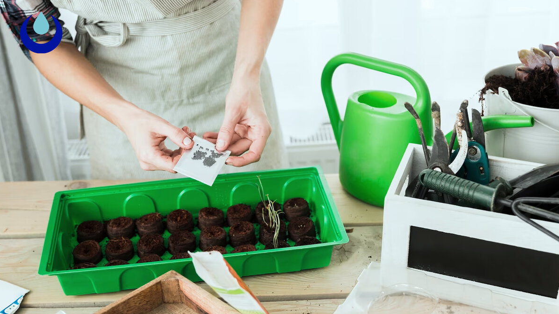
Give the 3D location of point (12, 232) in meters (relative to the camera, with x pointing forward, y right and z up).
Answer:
(1.03, -0.57, -0.16)

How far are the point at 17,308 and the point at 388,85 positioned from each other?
151 centimetres

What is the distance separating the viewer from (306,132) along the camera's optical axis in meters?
2.04

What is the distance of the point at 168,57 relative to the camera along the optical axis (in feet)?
3.98

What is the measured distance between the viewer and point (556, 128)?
809 millimetres

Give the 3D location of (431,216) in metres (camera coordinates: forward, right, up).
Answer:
(0.69, 0.22, -0.09)

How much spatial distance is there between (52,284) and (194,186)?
34cm

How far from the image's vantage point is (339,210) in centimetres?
106

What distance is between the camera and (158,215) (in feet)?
3.38

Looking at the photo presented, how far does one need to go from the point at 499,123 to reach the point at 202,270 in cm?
57

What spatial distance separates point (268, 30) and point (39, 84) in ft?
3.51

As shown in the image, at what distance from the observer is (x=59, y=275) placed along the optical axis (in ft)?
2.63

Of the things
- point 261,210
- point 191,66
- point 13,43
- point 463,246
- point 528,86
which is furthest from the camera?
point 13,43

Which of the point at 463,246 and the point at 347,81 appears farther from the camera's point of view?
the point at 347,81

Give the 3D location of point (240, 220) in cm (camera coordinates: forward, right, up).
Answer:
(101, -8, -14)

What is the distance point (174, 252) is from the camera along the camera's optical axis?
37.2 inches

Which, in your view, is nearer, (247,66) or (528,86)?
(528,86)

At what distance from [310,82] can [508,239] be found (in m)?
1.36

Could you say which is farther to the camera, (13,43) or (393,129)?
(13,43)

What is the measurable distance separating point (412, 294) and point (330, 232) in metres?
0.24

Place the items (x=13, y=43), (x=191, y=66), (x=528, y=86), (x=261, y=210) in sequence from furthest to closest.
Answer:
(x=13, y=43), (x=191, y=66), (x=261, y=210), (x=528, y=86)

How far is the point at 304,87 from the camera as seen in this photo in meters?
1.96

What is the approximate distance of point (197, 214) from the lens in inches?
42.3
